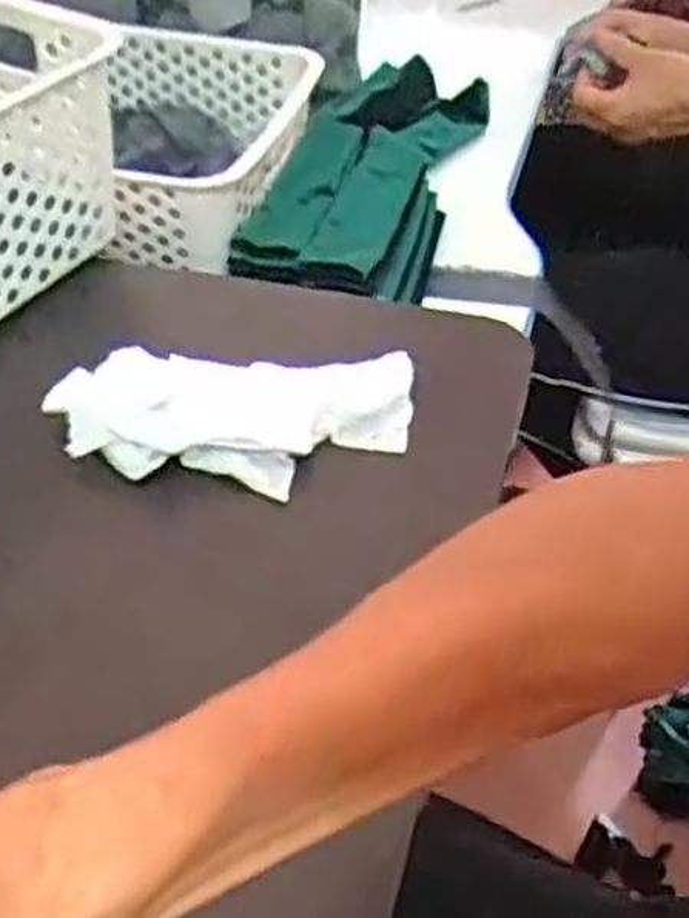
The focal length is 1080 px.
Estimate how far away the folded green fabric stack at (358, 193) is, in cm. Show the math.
Opposite edges: (412, 56), (323, 289)
Actual size ≈ 18.7 cm
Size in pixels = √((412 − 323)² + (289 − 56)²) = 249 px
Depth = focal length × actual size ÷ size in pixels = 1080 × 18.7 ÷ 249 = 81.1 cm
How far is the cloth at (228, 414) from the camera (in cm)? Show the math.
Opposite edges: (39, 409), (413, 416)
Actual size ≈ 16.9 cm
Size in pixels = √((413 − 39)² + (416 − 409)²) = 374 px
Depth = focal length × actual size ÷ size in pixels = 1080 × 16.9 ÷ 374 = 48.8 cm
